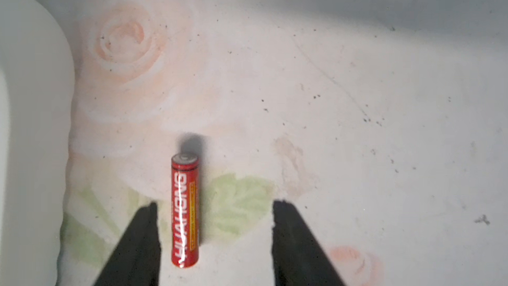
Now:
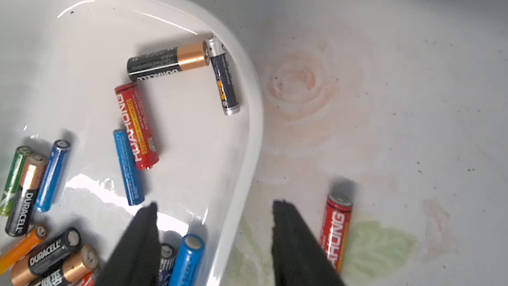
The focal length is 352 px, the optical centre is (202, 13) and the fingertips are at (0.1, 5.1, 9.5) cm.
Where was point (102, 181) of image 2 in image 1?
out of view
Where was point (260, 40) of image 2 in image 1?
out of view
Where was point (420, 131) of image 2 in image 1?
[259, 66]
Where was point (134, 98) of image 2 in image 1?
out of view
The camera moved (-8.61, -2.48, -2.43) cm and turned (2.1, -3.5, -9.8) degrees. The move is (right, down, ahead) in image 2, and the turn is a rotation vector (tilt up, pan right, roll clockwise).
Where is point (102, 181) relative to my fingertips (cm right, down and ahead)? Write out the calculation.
Same point in image 1: out of view, so can't triangulate
Depth by eye ≈ 23.1 cm
Right of the camera ≈ -6.6 cm
Down from the camera ≈ 10.3 cm
Offset = (right, down, depth) - fingertips = (-6.6, 10.3, 23.1) - (0.1, 5.1, 9.5) = (-6.7, 5.2, 13.6) cm
Between the fingers? no
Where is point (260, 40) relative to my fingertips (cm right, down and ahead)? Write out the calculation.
Same point in image 1: out of view, so can't triangulate
Depth by eye ≈ 21.0 cm
Right of the camera = (x - centre x) * depth / focal length = (260 - 202) * 21.0 / 352 = 3.5 cm
Down from the camera = (y - centre y) * depth / focal length = (40 - 13) * 21.0 / 352 = 1.6 cm
Offset = (right, down, depth) - fingertips = (3.5, 1.6, 21.0) - (0.1, 5.1, 9.5) = (3.4, -3.5, 11.5) cm
Between the fingers? no
